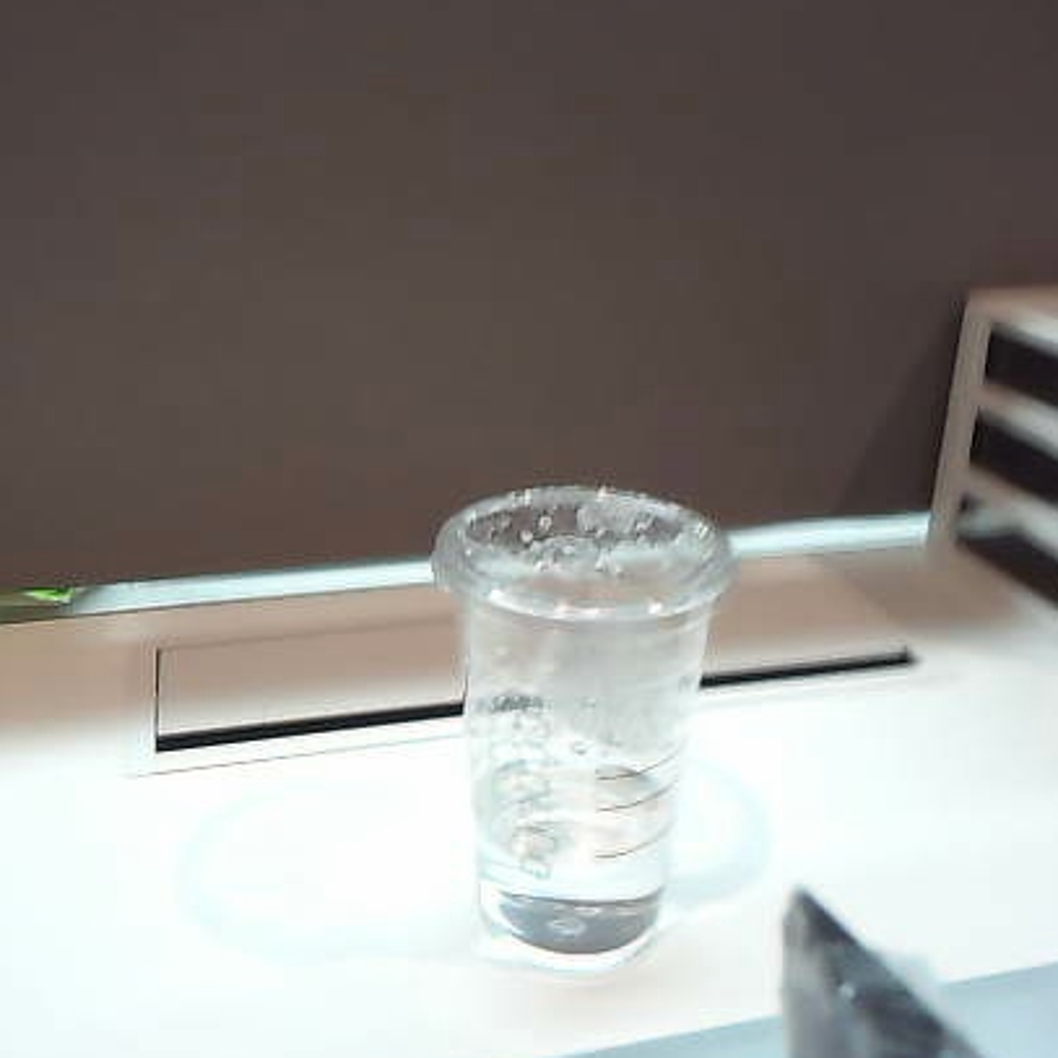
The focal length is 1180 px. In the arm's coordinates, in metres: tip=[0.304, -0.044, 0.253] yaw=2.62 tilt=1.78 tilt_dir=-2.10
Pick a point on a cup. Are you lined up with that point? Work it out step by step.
Cup: pixel (583, 586)
Going straight down, the gripper lands: below the picture
Offset right in the picture ~ 0.052 m
Offset up in the picture ~ 0.254 m
Picture right, in the arm's axes = (cos(yaw), sin(yaw)) = (cos(2.62), sin(2.62)) = (-0.867, 0.498)
Picture up, in the arm's axes = (-sin(yaw), cos(yaw)) = (-0.498, -0.867)
Move = offset right * picture right + offset up * picture up = 0.052 * (-0.867, 0.498) + 0.254 * (-0.498, -0.867) = (-0.172, -0.194) m
New position = tip + move = (0.304, -0.044) + (-0.172, -0.194) = (0.132, -0.238) m
Length of the move = sqrt((-0.172)**2 + (-0.194)**2) = 0.259 m
Lined up (within 0.02 m)? 0.259 >= 0.02, so no
